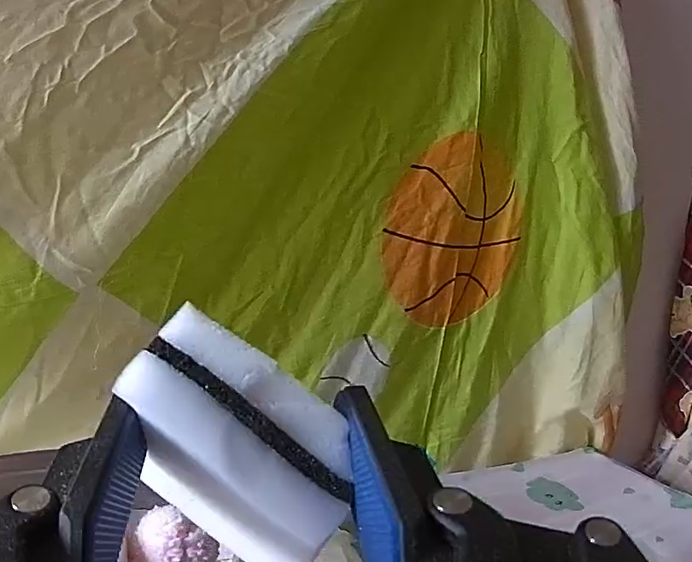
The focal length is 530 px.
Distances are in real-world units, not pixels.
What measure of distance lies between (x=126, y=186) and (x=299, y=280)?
15.3 centimetres

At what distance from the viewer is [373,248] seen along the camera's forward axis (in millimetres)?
429

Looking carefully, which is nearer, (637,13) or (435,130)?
(435,130)

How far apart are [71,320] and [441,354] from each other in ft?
1.01

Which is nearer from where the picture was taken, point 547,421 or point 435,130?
point 435,130

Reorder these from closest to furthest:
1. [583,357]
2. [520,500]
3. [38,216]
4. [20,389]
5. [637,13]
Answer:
1. [38,216]
2. [20,389]
3. [520,500]
4. [583,357]
5. [637,13]

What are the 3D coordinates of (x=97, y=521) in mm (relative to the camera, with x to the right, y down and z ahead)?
(-37, 38, 69)

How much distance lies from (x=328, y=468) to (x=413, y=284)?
0.33 meters

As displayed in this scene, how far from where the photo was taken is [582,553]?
0.07 m

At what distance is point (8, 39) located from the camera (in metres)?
0.30

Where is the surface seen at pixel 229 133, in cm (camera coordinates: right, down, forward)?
(-8.3, -10.8, 36.5)

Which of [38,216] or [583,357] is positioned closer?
[38,216]

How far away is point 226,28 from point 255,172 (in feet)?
0.38

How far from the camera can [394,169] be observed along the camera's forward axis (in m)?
0.43

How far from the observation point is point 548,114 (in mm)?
455

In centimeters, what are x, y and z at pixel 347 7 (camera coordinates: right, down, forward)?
(0.9, -21.7, 38.1)

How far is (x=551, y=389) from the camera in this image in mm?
479

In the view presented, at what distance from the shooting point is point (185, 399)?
11.3 cm

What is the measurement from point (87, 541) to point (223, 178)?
335 millimetres

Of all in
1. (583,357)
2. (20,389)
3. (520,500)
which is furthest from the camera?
(583,357)

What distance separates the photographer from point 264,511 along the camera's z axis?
0.353ft

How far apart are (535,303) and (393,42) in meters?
0.27

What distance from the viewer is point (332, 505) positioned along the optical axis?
0.11m
